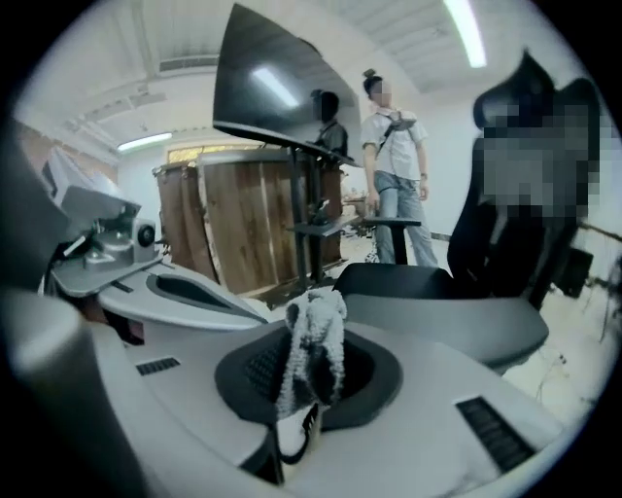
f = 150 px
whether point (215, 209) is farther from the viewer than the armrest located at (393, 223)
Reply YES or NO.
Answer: YES
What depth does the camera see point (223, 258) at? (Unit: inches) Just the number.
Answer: 34.1
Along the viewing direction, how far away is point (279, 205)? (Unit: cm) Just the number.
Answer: 96.7
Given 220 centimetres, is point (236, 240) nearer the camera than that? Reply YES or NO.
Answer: YES
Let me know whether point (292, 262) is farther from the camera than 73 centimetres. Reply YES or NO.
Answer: YES
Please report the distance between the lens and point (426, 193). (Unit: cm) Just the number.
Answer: 86.3
